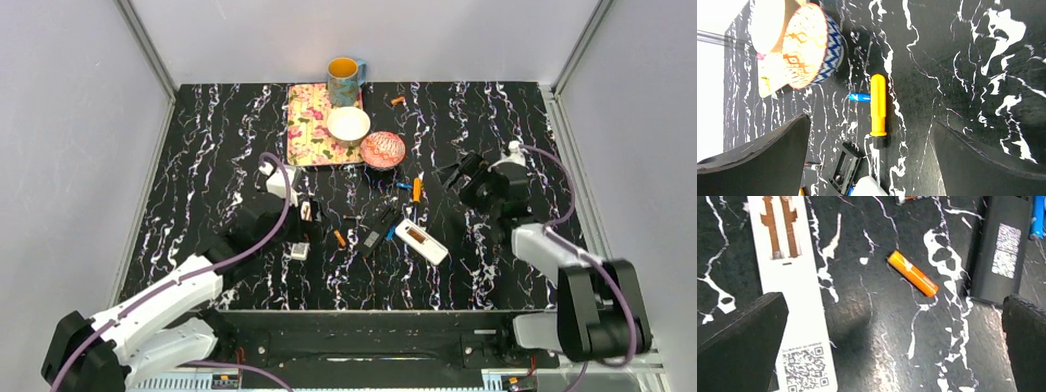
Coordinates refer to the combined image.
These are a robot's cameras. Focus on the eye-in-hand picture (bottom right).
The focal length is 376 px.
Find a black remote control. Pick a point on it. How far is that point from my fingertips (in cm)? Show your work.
Where the fingertips would meet: pixel (891, 302), depth: about 14.9 cm
Black remote control: pixel (1007, 217), depth: about 29.9 cm
Forward = object depth - fingertip depth = 29.9 - 14.9 = 15.0 cm
Right of the fingertips: about 9.1 cm
Down from the fingertips: about -4.9 cm
Straight-line distance = sqrt(forward^2 + right^2 + down^2) = sqrt(15.0^2 + 9.1^2 + (-4.9)^2) = 18.2 cm
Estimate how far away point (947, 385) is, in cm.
27.9
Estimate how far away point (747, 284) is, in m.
0.253
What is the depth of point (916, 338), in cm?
27.8
